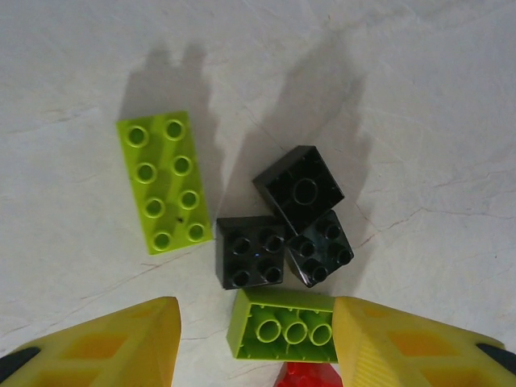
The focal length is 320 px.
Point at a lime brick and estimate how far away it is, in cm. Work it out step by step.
Location: (282, 326)
Endpoints: (282, 360), (285, 289)
Span in the image = sqrt((285 - 282)^2 + (360 - 289)^2) = 71 px
True span ≈ 3.6 cm
Distance from the camera = focal length * true span / span in the image = 320 * 3.6 / 71 = 16.2 cm
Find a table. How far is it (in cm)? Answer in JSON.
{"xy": [419, 97], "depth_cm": 19.3}
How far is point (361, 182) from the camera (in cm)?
19.0
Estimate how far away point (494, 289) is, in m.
0.245
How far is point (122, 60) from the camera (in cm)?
14.0
